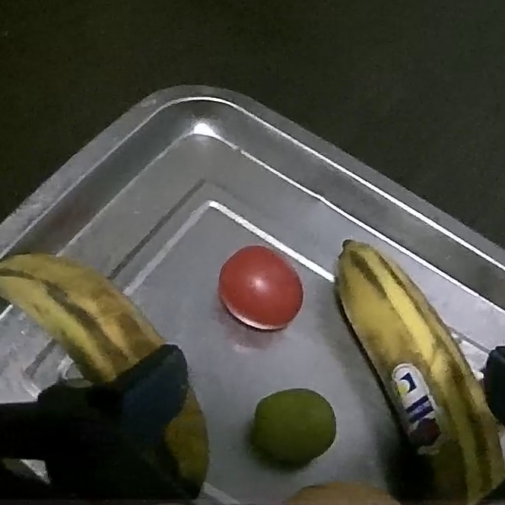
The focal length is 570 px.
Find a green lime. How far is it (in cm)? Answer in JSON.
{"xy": [294, 427], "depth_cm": 17.9}
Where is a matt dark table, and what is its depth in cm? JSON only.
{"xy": [483, 87], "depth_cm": 36.9}
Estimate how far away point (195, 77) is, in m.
0.29
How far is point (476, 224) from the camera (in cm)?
28.7
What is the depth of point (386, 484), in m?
0.20
